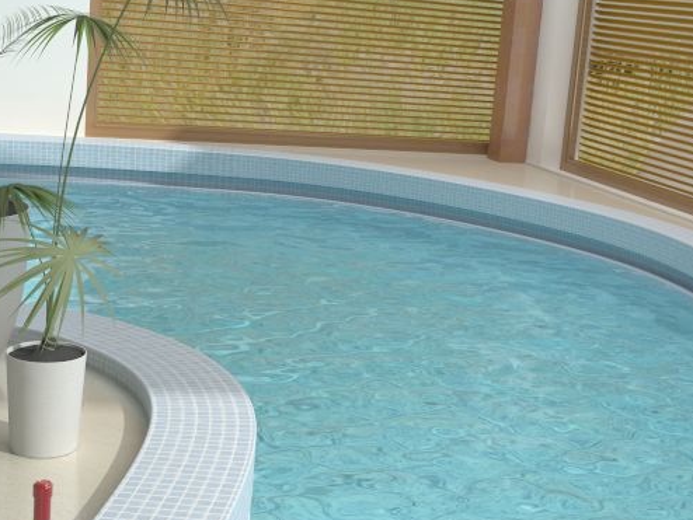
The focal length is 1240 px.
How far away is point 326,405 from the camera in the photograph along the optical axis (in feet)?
18.3

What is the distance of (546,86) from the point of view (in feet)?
40.0

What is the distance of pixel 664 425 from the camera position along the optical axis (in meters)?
5.63

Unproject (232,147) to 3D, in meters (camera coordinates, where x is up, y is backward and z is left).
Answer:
(1.05, -11.85, 1.06)

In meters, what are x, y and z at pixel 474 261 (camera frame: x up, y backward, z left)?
(-0.01, -8.90, -0.92)

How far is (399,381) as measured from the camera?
6.00 m

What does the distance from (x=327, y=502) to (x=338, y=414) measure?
38.1 inches

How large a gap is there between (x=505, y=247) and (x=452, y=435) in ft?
14.2

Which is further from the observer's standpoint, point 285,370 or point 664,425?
point 285,370

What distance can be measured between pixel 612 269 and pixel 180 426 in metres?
5.39

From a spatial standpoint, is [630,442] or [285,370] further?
[285,370]

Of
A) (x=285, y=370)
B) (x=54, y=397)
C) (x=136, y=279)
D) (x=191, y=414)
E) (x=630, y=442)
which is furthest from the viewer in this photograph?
(x=136, y=279)

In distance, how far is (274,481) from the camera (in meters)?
4.71

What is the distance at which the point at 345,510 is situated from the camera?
4.48 m

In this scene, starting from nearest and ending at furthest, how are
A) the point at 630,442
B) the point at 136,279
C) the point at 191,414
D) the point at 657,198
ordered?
the point at 191,414 → the point at 630,442 → the point at 136,279 → the point at 657,198

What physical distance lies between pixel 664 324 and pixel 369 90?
453 inches

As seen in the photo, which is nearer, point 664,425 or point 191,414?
point 191,414

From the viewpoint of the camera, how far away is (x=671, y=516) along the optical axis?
4598mm

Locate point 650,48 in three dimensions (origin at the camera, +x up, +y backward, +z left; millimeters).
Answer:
(1954, -11236, -2793)

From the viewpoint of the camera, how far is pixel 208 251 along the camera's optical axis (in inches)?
336

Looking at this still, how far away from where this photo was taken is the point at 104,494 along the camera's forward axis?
387 centimetres

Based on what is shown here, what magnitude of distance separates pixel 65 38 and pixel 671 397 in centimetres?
712

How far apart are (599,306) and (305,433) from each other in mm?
3196
